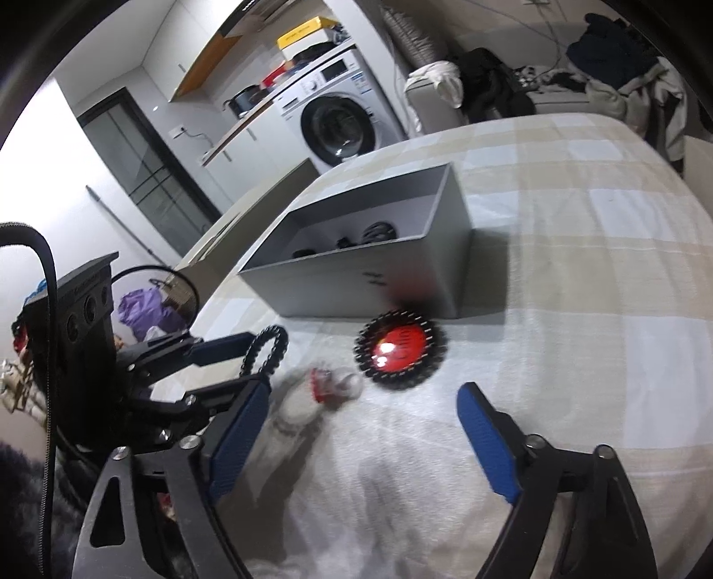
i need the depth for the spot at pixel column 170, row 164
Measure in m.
Approximately 1.696 m.
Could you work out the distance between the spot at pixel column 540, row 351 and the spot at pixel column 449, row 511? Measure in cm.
Approximately 9.4 cm.
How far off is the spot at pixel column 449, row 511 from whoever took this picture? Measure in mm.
Approximately 97 mm.
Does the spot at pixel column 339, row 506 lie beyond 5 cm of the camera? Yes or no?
Yes.
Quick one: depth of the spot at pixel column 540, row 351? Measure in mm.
Approximately 126 mm.
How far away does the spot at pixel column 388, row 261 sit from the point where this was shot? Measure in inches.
Approximately 6.0 in.
